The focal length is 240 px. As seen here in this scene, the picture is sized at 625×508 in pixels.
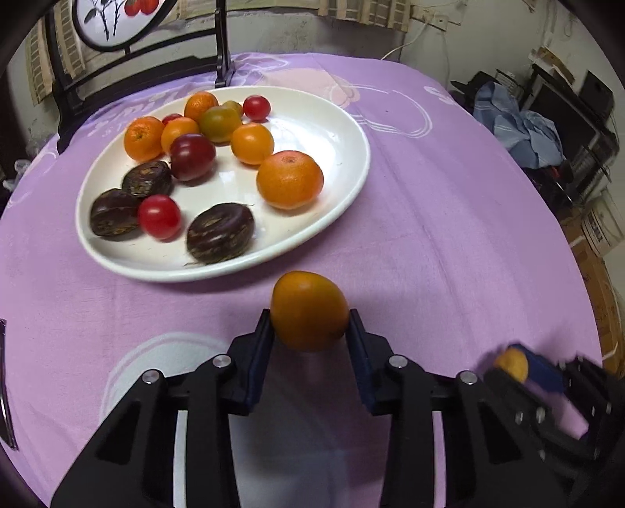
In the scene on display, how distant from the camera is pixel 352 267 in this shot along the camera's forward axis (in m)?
0.154

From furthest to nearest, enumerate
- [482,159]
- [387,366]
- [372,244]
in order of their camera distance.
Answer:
1. [482,159]
2. [372,244]
3. [387,366]

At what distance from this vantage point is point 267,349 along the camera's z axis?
0.098m

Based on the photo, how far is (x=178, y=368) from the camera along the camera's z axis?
112 millimetres

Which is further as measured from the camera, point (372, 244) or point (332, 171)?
point (332, 171)

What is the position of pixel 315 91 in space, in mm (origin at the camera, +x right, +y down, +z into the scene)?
(8, -222, 268)

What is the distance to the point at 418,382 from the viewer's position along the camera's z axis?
65 mm

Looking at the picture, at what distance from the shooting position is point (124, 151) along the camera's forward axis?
0.582 ft

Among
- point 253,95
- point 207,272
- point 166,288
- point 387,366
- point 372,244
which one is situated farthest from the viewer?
point 253,95

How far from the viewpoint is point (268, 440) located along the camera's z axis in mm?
98

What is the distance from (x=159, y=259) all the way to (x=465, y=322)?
0.209 metres

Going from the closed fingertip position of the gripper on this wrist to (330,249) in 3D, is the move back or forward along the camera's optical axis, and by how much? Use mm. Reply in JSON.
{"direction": "forward", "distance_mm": 28}

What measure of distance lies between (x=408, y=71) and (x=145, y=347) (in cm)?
61.1

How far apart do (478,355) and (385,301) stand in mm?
81

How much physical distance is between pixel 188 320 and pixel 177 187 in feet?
0.362

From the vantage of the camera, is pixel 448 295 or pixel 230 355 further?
pixel 448 295

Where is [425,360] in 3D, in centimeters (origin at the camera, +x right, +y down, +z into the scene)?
(7.1, 6.3, 12.5)

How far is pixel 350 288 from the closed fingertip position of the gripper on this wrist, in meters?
0.033

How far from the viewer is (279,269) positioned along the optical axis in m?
0.148

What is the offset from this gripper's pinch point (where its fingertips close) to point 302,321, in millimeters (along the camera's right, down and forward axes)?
(-3, -8, -31)

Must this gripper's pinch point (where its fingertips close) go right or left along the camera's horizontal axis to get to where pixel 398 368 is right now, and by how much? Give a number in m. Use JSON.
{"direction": "right", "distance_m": 0.032}

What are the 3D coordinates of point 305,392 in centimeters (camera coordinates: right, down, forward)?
(-0.2, 7.2, 11.3)

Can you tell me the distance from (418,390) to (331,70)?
44.3 centimetres

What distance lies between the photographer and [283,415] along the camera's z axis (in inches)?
4.18

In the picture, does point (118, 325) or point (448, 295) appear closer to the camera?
point (118, 325)

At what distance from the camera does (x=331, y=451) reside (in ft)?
0.318

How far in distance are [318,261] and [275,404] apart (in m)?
0.091
